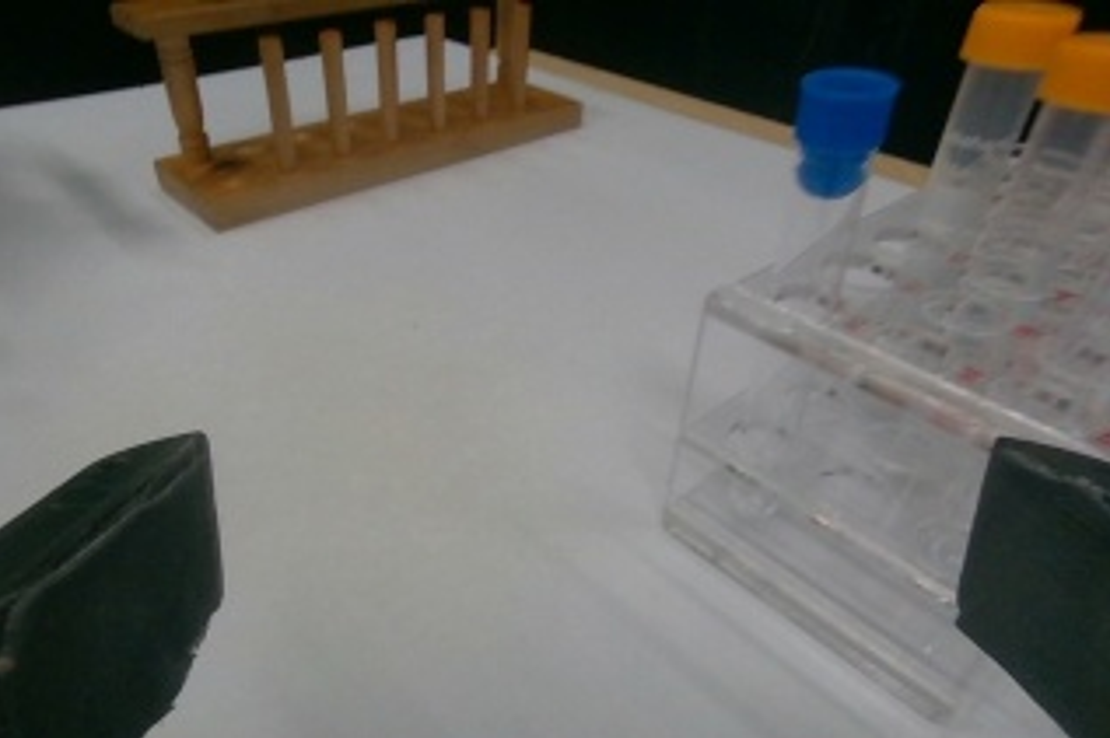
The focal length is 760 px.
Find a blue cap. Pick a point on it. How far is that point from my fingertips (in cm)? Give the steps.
Where the fingertips would meet: at (570, 463), depth: about 11.2 cm
Blue cap: at (849, 96), depth: about 13.1 cm
Ahead = object depth - fingertip depth = 13.1 - 11.2 = 1.9 cm
Right of the fingertips: about 5.0 cm
Down from the fingertips: about -6.2 cm
Distance = sqrt(ahead^2 + right^2 + down^2) = sqrt(1.9^2 + 5.0^2 + (-6.2)^2) = 8.2 cm
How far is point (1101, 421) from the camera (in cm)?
13.6
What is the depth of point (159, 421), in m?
0.240
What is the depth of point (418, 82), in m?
0.539
